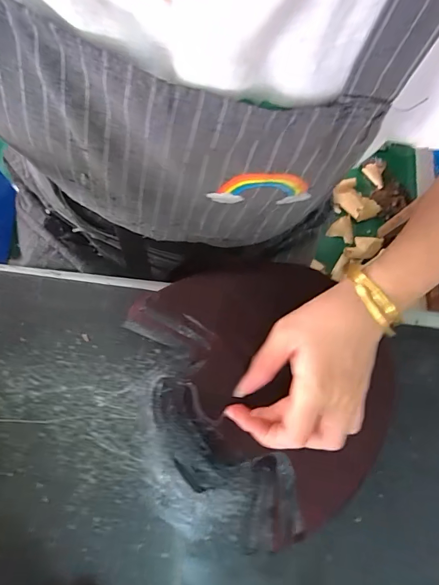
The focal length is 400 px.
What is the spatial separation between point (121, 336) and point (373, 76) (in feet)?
0.858

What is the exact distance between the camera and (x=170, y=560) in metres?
0.308

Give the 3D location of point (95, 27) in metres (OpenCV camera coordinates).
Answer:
(-0.055, -0.117, 0.175)

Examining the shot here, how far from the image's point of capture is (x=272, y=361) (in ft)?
0.938

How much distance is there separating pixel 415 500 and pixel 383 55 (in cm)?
31.9

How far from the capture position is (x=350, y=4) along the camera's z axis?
0.171 meters

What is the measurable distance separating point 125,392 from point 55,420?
2.41 inches

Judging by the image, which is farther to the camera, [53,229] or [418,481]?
[53,229]

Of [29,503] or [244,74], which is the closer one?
[244,74]

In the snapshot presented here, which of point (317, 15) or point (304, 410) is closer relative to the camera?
point (317, 15)

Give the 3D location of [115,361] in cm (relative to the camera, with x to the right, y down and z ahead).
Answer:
(-8.9, 5.9, 34.1)

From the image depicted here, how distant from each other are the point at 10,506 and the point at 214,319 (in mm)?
218

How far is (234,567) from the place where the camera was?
12.11 inches

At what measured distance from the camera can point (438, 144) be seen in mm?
251

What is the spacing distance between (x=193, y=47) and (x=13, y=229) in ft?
3.549

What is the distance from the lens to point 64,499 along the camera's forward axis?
31.6cm

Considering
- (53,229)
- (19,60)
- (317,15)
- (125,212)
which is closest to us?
(317,15)

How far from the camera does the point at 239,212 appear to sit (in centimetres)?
28.3

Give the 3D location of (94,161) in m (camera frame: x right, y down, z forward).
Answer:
(-0.077, -0.080, 0.244)

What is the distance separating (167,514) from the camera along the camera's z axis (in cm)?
31.6

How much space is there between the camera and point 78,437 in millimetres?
326

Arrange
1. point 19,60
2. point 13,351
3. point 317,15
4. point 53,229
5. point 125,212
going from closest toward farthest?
1. point 317,15
2. point 19,60
3. point 125,212
4. point 13,351
5. point 53,229

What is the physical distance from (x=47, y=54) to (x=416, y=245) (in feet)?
0.829
